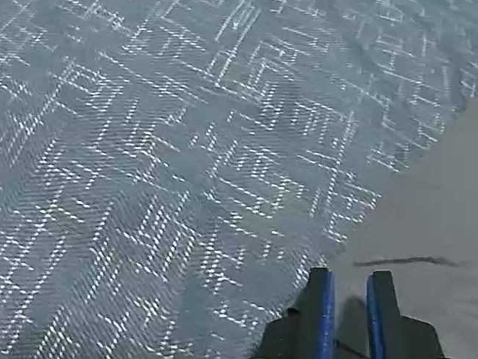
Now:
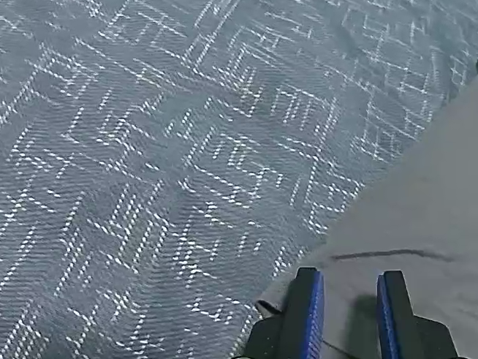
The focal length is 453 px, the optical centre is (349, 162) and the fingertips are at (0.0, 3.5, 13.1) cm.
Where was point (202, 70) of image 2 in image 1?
[223, 84]
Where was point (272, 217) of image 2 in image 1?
[294, 227]
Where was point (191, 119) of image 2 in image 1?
[215, 132]
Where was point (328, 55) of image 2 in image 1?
[344, 69]
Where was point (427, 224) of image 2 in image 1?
[439, 232]
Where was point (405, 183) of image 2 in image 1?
[417, 193]
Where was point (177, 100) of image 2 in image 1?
[200, 113]
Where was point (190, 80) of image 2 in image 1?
[212, 94]
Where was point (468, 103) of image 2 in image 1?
out of view
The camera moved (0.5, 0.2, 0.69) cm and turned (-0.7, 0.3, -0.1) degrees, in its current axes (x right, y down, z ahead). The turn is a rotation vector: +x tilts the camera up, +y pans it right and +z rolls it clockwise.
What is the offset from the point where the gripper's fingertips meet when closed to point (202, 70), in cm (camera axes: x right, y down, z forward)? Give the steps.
In image 1: (223, 84)
Lens distortion: too large to triangulate
Depth ≈ 15.2 cm
Right of the camera ≈ -5.2 cm
Down from the camera ≈ -3.3 cm
From the fingertips = (right, down, depth) - fingertips = (-5.2, -3.3, 15.2) - (0.0, 3.5, 13.1) = (-5.2, -6.8, 2.1) cm
Is that point where the fingertips would close? no
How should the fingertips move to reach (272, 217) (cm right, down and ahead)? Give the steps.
In image 1: (294, 227)
Lens distortion: small
Corrected for the turn = (294, 227) rotated by (0.7, -0.3, 0.1) degrees = (292, 221)
Parallax in x = 292 - 272 = 20 px
Pixels from centre = 292 - 349 = -57 px
Depth = (focal length × move right - pixels from centre × move ahead) / parallax = (453 × 0.5 - (-57) × 0.69) / 20 = (226.5 - (-39.33)) / 20 = 265.83 / 20 = 13.3 cm
Right of the camera = (x - centre x) × depth / focal length = (272 - 349) × 13.3 / 453 = -2.3 cm
Down from the camera = (y - centre y) × depth / focal length = (217 - 162) × 13.3 / 453 = 1.6 cm
From the fingertips = (right, down, depth) - fingertips = (-2.3, 1.6, 13.3) - (0.0, 3.5, 13.1) = (-2.3, -1.9, 0.2) cm
Is that point where the fingertips would close? maybe
